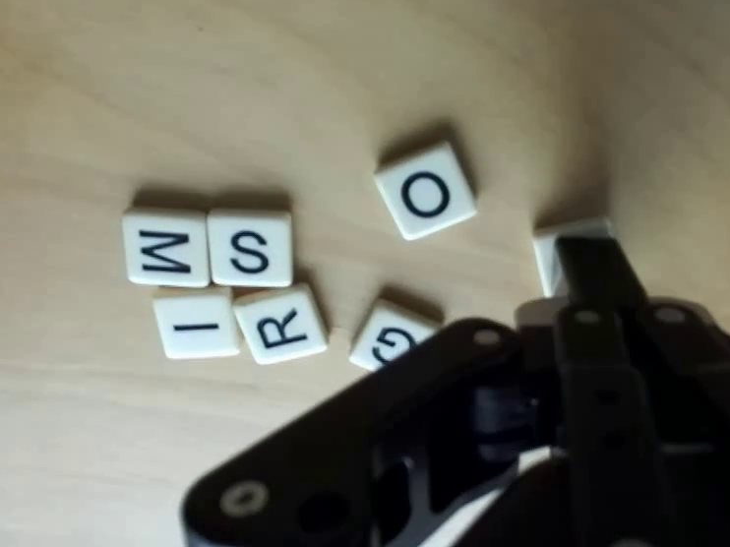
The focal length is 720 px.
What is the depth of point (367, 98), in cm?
15.9
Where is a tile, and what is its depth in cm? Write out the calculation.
Position in the image: (423, 186)
Endpoints: (387, 208), (465, 176)
Size in the image = √((465 - 387)² + (208 - 176)²) = 84 px
True size ≈ 1.9 cm
Depth = focal length · true size / size in the image = 720 · 1.9 / 84 = 16.3 cm
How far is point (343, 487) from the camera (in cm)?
8.8
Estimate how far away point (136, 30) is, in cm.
15.1
